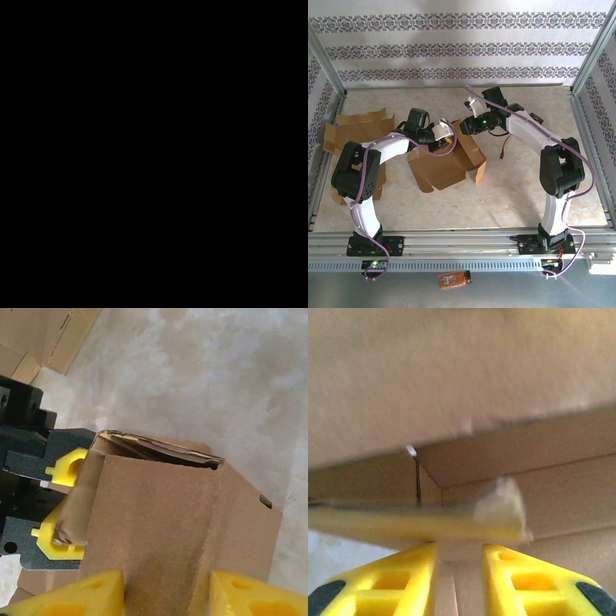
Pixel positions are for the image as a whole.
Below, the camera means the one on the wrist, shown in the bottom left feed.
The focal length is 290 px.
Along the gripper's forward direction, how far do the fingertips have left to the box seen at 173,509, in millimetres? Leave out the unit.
9
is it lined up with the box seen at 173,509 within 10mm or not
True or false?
false
